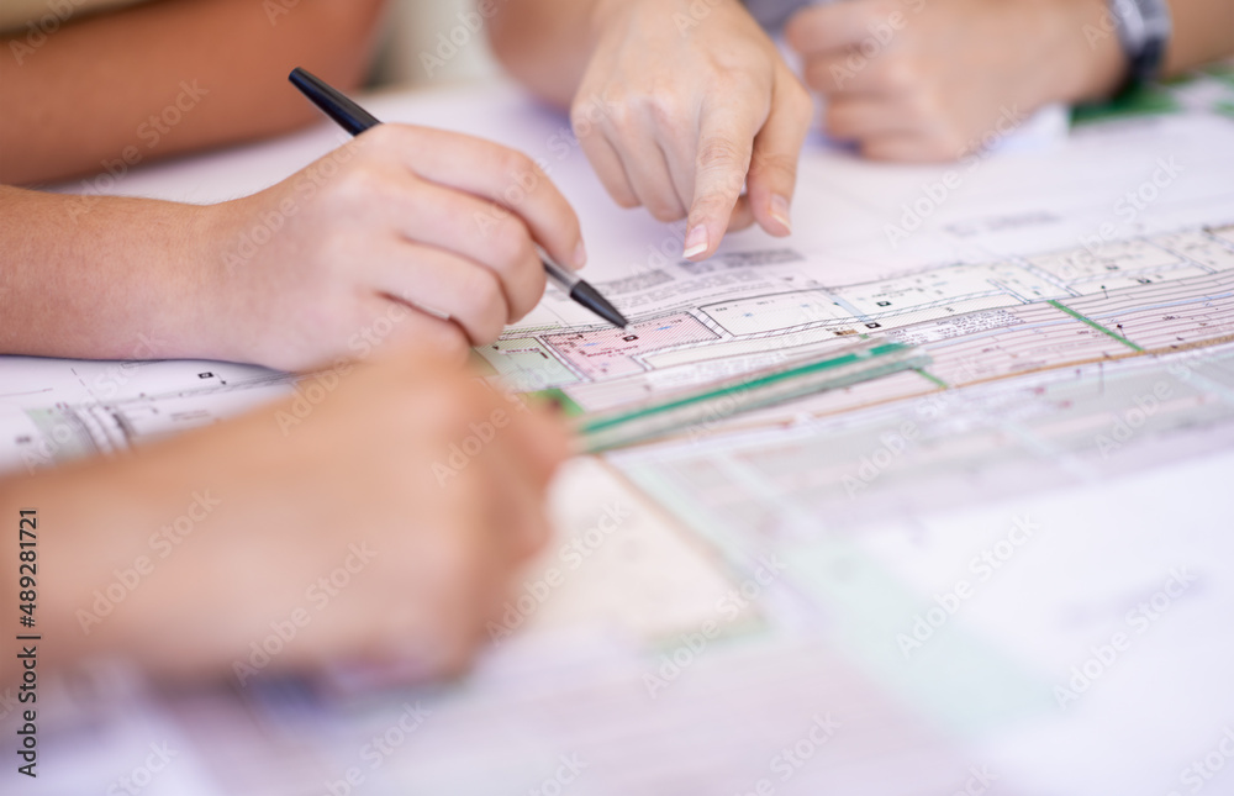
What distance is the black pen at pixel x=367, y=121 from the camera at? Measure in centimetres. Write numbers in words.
Fifty centimetres.
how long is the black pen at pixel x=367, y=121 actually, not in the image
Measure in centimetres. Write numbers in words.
Fourteen centimetres.
